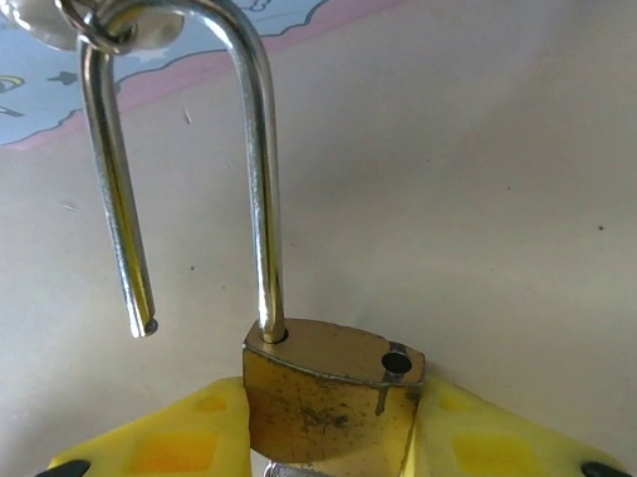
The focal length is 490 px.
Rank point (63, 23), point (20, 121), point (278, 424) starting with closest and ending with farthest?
point (63, 23) < point (278, 424) < point (20, 121)

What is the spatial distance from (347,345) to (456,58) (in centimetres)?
5.2

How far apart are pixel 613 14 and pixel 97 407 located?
0.144 metres

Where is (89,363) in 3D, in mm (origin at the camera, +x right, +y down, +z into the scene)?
(-61, 33, 132)

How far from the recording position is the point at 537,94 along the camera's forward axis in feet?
0.256

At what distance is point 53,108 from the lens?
0.106 m

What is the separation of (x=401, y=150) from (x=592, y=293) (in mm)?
40

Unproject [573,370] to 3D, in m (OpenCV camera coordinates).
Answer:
(0.042, 0.022, 0.081)

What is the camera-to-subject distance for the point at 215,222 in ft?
0.355

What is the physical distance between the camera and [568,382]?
3.21 inches

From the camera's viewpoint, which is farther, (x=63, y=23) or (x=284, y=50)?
(x=284, y=50)

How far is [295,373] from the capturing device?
0.077m

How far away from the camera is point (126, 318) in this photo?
124 mm

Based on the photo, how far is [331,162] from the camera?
9.5cm

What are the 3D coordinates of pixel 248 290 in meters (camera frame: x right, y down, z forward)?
(-0.015, 0.011, 0.107)

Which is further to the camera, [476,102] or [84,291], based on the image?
[84,291]

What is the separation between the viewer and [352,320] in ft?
0.319

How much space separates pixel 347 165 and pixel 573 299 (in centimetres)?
4.6

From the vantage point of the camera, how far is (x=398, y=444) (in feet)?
0.269

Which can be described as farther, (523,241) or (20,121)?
(20,121)

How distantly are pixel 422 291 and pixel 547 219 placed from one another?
0.025m

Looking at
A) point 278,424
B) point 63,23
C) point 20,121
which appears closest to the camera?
point 63,23
